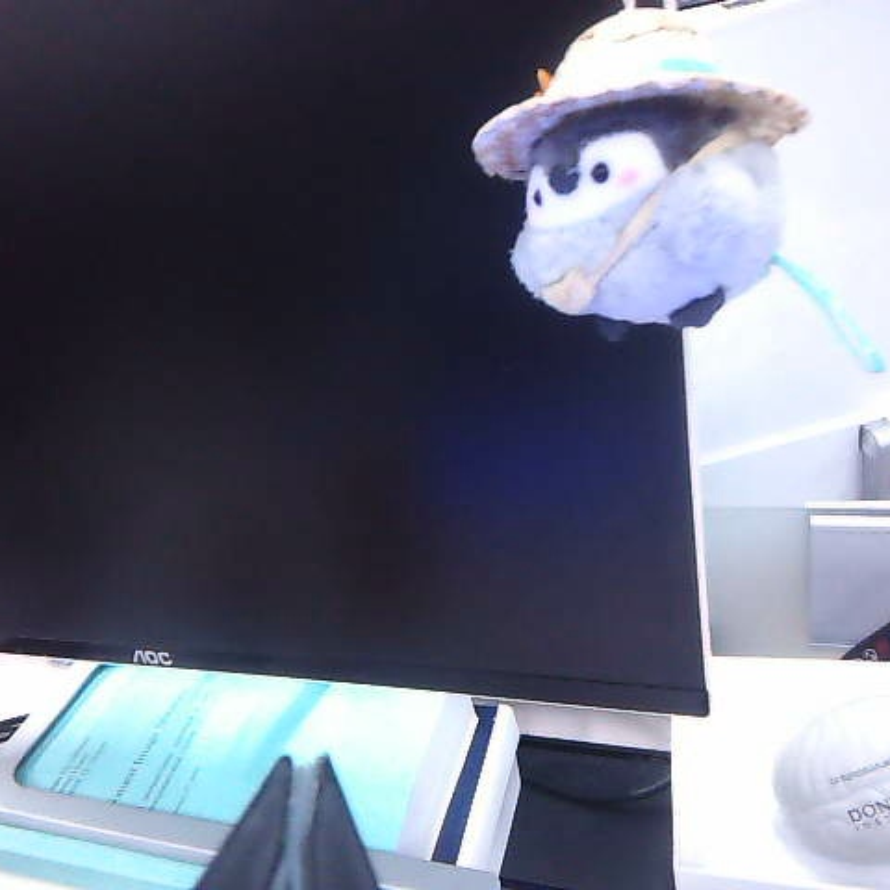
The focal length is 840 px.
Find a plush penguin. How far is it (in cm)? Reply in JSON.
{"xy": [640, 149], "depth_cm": 17.8}
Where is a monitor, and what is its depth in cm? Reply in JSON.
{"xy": [171, 366], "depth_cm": 32.5}
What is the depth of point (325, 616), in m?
0.372
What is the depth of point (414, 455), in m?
0.310
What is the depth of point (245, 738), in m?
0.487
